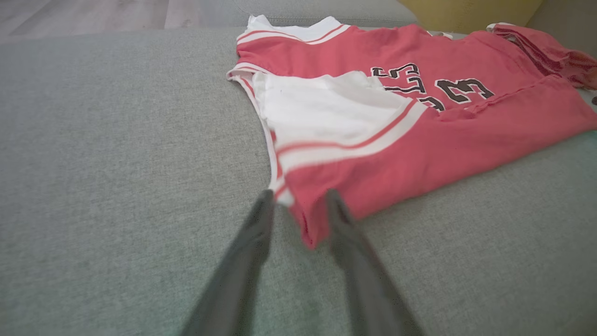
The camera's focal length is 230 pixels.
**How long would a straight line from the surface at (84,224) to the surface at (264,82) be (centimeters)?**
Around 16.4 cm

**Between the surface at (441,131) and the surface at (84,224), which is at greater depth?**
The surface at (441,131)

**Camera-to-surface at (278,323) range (centimeters)?**
Around 10.8 cm

**Which one is deeper in the image, the surface at (264,82) or the surface at (147,261)?**
The surface at (264,82)

**What's the camera's distance to the surface at (500,127) (centimeters)?**
Around 20.8 cm

**How far does the surface at (441,131) sit from the surface at (500,127) (centimeters)?**
Around 7.9 cm

**how far is the surface at (278,323) from the surface at (147,261) in real life
Give it in centimeters.**
Around 7.3 cm

